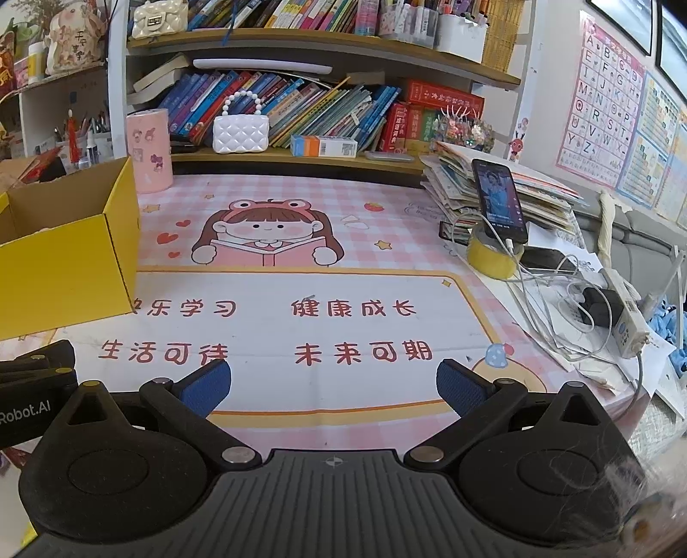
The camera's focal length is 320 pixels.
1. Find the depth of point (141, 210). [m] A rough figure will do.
0.48
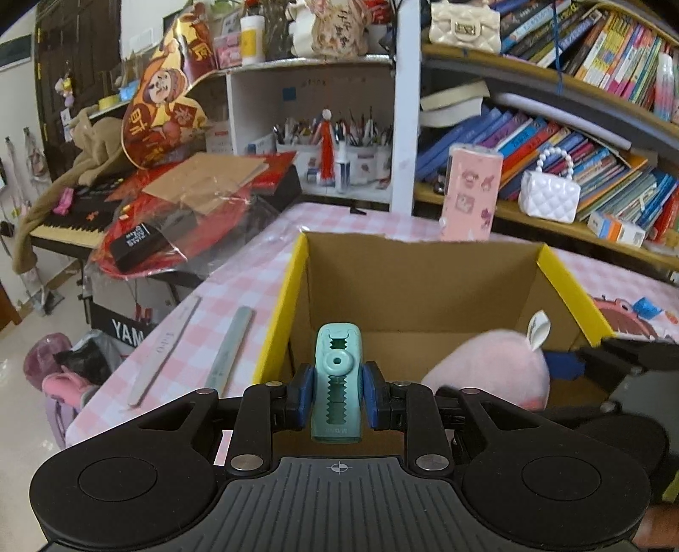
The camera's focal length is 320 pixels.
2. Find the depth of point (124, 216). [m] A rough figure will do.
0.53
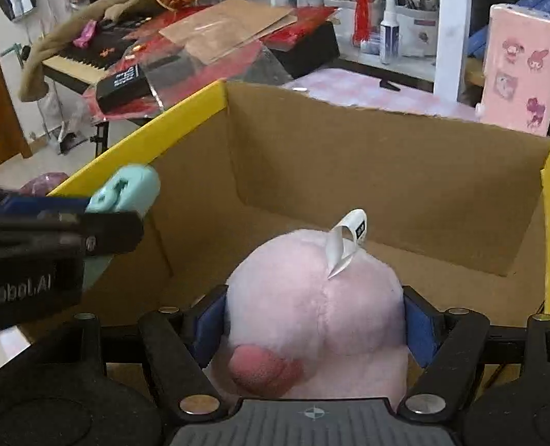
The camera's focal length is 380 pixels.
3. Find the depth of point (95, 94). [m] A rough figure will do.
0.58
